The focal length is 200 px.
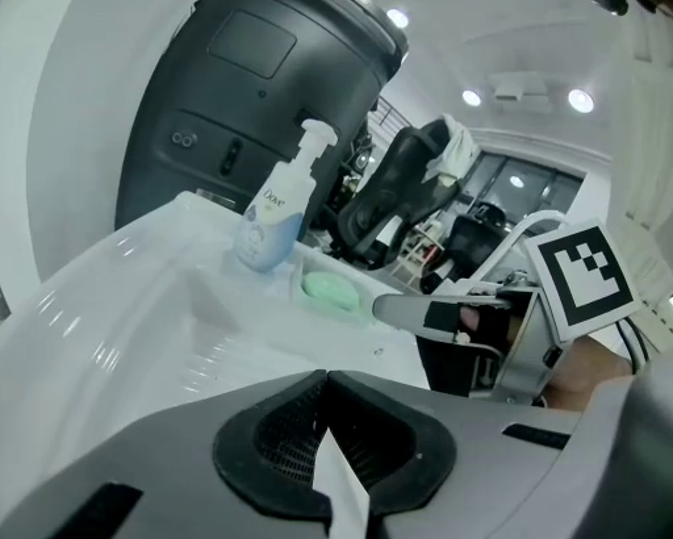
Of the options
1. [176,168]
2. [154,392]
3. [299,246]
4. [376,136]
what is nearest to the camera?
[154,392]

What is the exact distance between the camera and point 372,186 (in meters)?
0.917

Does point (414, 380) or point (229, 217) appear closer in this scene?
point (229, 217)

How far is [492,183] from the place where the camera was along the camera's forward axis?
461.7cm

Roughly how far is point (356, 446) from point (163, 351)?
160mm

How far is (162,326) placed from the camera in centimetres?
12.6

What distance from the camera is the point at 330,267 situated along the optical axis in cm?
30.2

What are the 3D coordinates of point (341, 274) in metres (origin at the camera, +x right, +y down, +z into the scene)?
(0.007, 0.007, 0.309)

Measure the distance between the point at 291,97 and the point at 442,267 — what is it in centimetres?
153.6

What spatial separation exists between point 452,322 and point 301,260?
206 mm

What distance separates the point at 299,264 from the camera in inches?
10.67

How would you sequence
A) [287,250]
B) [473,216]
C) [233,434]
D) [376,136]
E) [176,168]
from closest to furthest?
[233,434] → [287,250] → [176,168] → [473,216] → [376,136]

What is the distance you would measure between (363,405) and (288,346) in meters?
0.171

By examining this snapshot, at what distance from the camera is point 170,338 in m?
0.134

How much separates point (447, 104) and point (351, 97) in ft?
21.583

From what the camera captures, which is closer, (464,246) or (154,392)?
(154,392)

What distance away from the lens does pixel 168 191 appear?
35.4 cm

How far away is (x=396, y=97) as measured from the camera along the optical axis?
438.7cm

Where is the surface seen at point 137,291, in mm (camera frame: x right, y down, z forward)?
(-147, 16, 108)

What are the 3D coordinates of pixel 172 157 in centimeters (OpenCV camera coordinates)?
(-35.2, -24.9, 32.3)

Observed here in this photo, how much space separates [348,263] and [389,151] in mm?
601

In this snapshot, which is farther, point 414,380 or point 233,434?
point 414,380

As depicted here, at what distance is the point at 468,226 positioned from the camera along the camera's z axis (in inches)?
54.39
